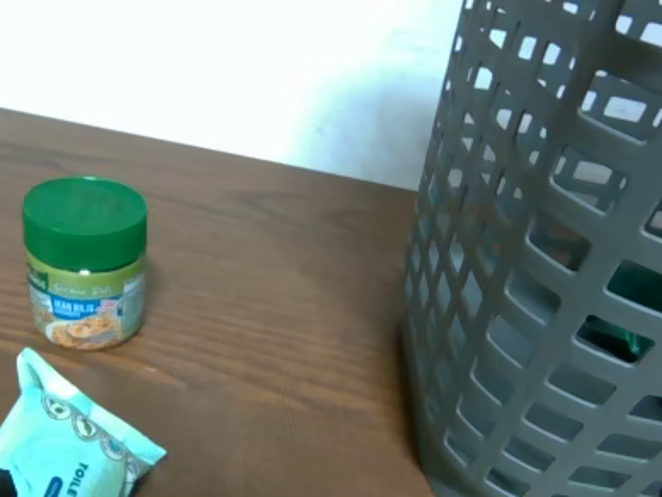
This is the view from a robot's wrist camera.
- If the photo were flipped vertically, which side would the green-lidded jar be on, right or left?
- left
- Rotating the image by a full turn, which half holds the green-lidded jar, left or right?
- left
